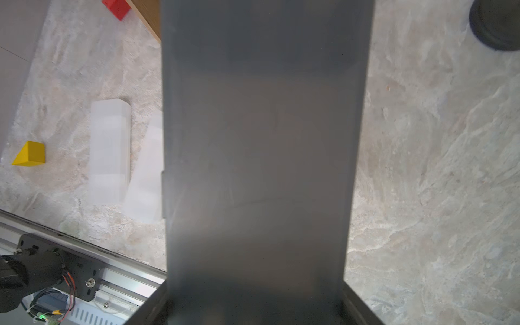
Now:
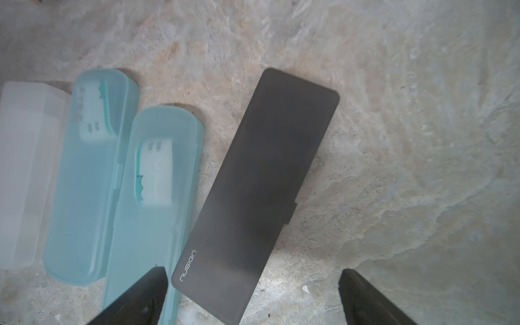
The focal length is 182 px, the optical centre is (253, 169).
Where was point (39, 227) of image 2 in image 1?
[161, 199]
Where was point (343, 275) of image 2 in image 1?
on the gripper
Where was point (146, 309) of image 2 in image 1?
on the gripper
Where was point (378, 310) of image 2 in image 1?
on the gripper
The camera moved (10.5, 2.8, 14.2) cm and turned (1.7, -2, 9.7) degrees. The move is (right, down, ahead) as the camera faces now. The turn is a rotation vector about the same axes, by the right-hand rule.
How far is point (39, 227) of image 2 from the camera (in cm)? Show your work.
Match in image 1: (161, 199)
Lens distortion: small
With the camera's turn undone = (161, 199) rotated by (-1.7, 2, -9.7) degrees = (175, 218)
Shift in x = 175 − 39 = 136 px
Pixels from centre = 175 − 253 = -78 px
Depth = (focal length × move right − pixels from centre × move ahead) ÷ shift = (182 × 10.5 − (-78) × 14.2) ÷ 136 = (1911 − (-1107.6)) ÷ 136 = 3018.6 ÷ 136 = 22.2 cm
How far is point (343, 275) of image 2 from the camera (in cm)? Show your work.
Match in image 1: it moves with the camera, so can't triangulate
Depth by eye ≈ 9.2 cm
